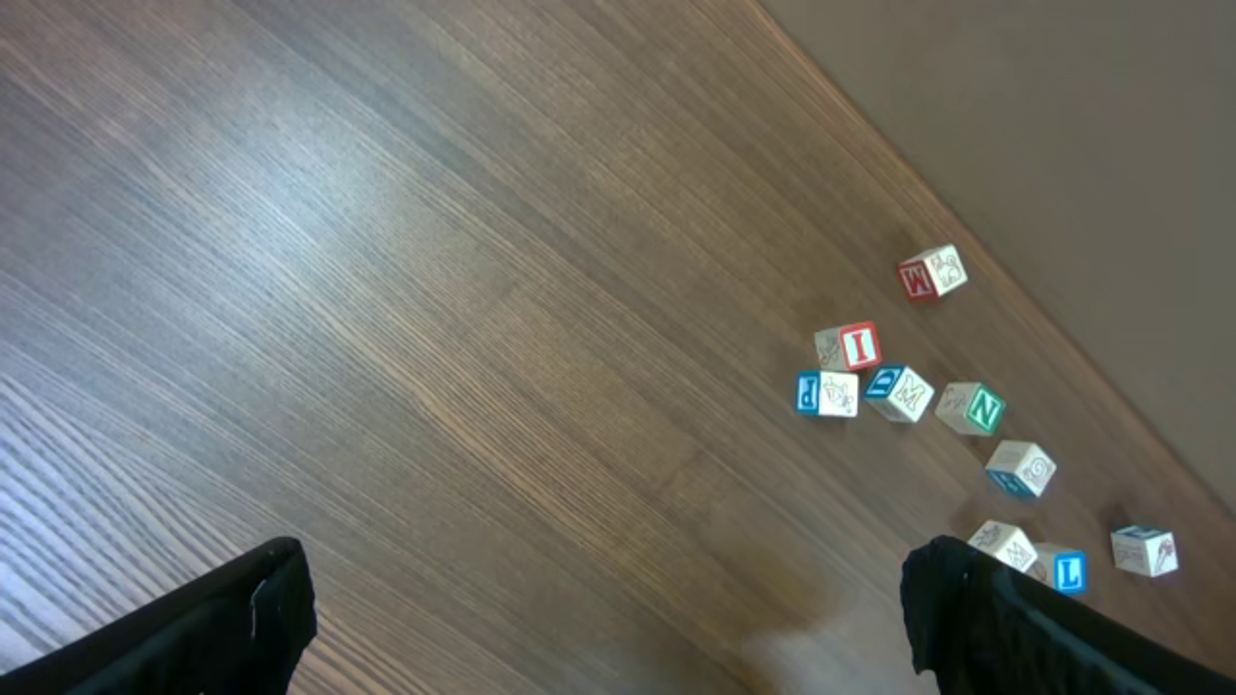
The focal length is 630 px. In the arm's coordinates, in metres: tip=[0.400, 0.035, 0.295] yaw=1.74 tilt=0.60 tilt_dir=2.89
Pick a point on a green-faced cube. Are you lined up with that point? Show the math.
Green-faced cube: at (972, 406)
Spot straight below the gripper: (483, 442)
Offset right in the picture ≈ 0.351 m
Offset up in the picture ≈ 0.025 m
Picture right, in the arm's axes = (cos(yaw), sin(yaw)) = (cos(1.74), sin(1.74)) = (-0.168, 0.986)
Picture up, in the arm's axes = (-sin(yaw), cos(yaw)) = (-0.986, -0.168)
Move = offset right * picture right + offset up * picture up = 0.351 * (-0.168, 0.986) + 0.025 * (-0.986, -0.168) = (-0.084, 0.342) m
Target = tip + move = (0.400, 0.035) + (-0.084, 0.342) = (0.316, 0.377) m
Length of the move = sqrt((-0.084)^2 + 0.342^2) = 0.352 m
Lined up (within 0.02 m)? 0.352 >= 0.02, so no
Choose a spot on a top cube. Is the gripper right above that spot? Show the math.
Top cube: at (933, 273)
Spot straight below the gripper: (483, 442)
Offset right in the picture ≈ 0.319 m
Offset up in the picture ≈ 0.123 m
Picture right, in the arm's axes = (cos(yaw), sin(yaw)) = (cos(1.74), sin(1.74)) = (-0.168, 0.986)
Picture up, in the arm's axes = (-sin(yaw), cos(yaw)) = (-0.986, -0.168)
Move = offset right * picture right + offset up * picture up = 0.319 * (-0.168, 0.986) + 0.123 * (-0.986, -0.168) = (-0.175, 0.294) m
Target = tip + move = (0.400, 0.035) + (-0.175, 0.294) = (0.225, 0.329) m
Length of the move = sqrt((-0.175)^2 + 0.294^2) = 0.342 m
Lined up (within 0.02 m)? 0.342 >= 0.02, so no
